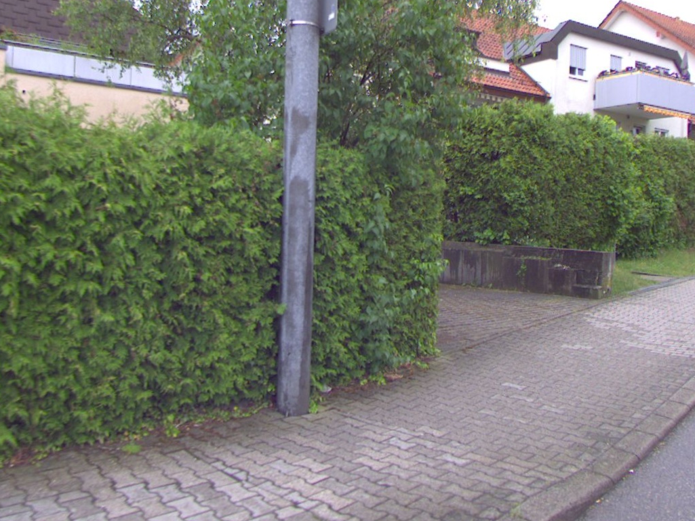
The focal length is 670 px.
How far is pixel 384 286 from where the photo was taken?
236 inches

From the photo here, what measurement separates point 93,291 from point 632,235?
16869 millimetres

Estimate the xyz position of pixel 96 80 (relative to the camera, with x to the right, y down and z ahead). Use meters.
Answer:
(-5.19, -3.58, 13.34)

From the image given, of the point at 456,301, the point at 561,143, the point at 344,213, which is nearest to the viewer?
the point at 344,213

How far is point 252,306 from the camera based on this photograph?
4.91 metres

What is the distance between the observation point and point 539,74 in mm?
28049

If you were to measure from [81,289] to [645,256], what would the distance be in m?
17.4

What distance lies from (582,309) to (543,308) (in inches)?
22.0

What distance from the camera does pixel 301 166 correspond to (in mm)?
4814

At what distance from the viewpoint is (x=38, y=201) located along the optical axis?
3.56 meters

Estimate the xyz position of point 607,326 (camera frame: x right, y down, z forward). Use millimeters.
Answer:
(3255, 788, 8901)

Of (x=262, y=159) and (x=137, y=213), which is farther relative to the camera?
(x=262, y=159)

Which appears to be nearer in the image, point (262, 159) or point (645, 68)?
point (262, 159)

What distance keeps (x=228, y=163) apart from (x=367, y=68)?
2661 mm

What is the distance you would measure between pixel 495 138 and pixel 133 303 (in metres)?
10.4

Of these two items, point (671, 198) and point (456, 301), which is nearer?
point (456, 301)

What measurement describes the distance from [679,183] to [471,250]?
9339 mm

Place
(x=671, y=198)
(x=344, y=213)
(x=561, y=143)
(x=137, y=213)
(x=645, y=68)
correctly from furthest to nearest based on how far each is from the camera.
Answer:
(x=645, y=68) > (x=671, y=198) > (x=561, y=143) > (x=344, y=213) > (x=137, y=213)

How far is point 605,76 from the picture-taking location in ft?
95.6

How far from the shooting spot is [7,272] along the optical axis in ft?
11.3

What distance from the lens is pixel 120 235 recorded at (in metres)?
3.91

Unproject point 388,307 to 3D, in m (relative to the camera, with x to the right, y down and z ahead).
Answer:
(0.32, 0.36, 5.52)

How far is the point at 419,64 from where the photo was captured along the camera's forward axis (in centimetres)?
606
